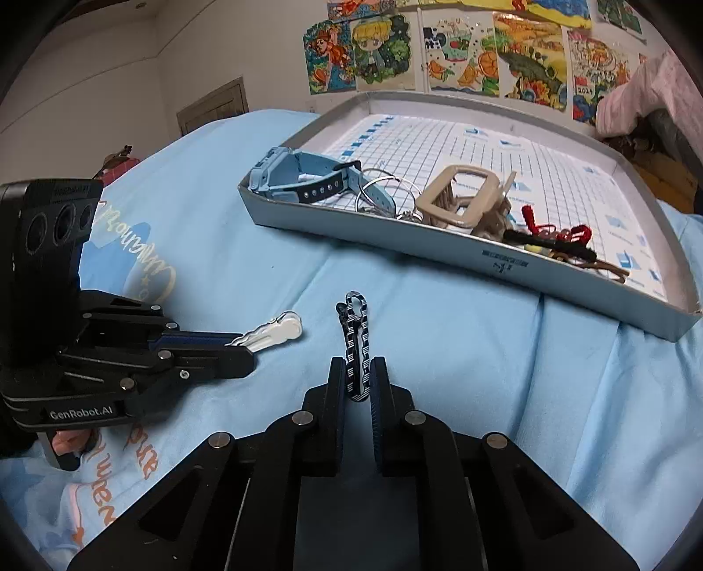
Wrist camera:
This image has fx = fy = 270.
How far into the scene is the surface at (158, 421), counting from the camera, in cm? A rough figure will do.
Depth: 10 centimeters.
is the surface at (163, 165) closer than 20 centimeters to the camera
no
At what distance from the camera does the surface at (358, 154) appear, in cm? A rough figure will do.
23 centimeters from the camera.
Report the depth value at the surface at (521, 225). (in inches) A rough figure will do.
I'd say 6 inches.
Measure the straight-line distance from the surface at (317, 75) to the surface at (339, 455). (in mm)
Somewhere around 1348 millimeters.
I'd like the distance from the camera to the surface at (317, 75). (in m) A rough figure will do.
Close to 0.91 meters.
